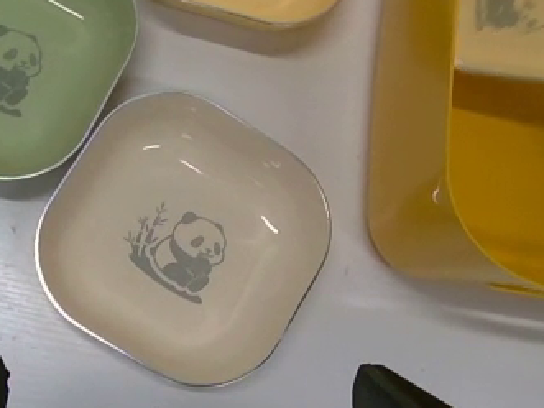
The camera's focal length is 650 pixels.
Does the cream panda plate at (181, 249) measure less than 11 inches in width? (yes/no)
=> Yes
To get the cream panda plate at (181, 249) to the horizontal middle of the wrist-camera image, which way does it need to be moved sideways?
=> Right
